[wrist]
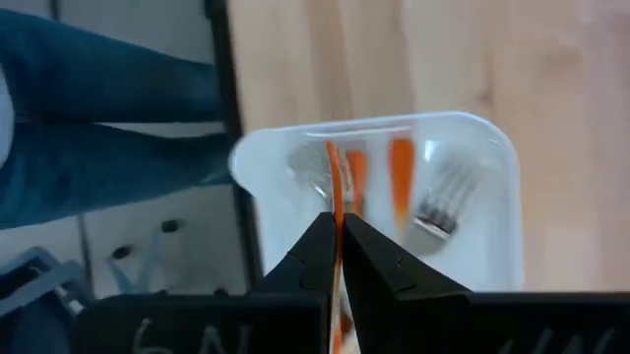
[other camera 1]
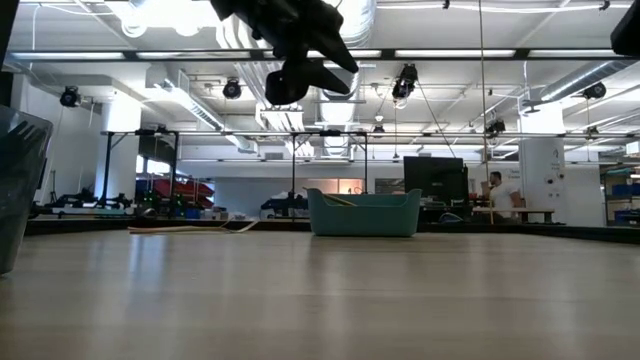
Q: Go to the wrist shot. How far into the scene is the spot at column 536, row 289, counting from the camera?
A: 19.4 cm.
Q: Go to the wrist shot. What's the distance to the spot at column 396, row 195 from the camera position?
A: 21.6 cm.
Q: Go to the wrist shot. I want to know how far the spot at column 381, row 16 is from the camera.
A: 21.9 cm.
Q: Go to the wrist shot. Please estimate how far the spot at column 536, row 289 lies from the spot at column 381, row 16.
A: 20.1 cm.
